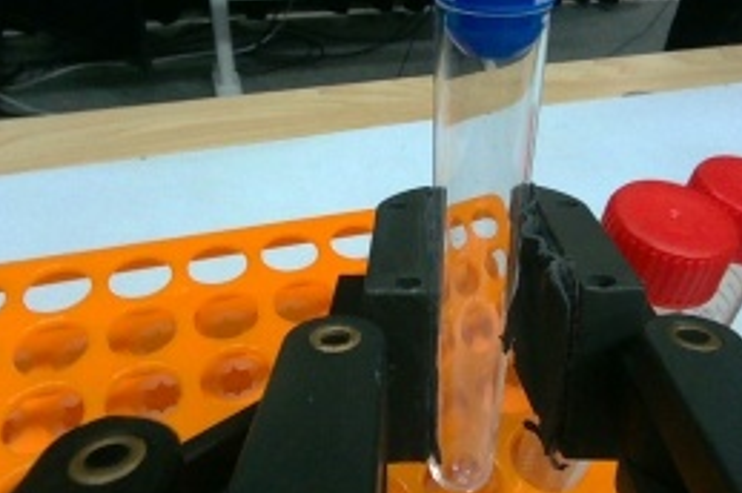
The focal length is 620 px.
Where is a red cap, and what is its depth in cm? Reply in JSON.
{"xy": [674, 230], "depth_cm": 9.6}
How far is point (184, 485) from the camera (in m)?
0.062
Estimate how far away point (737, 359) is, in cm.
6.5
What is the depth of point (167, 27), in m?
1.979
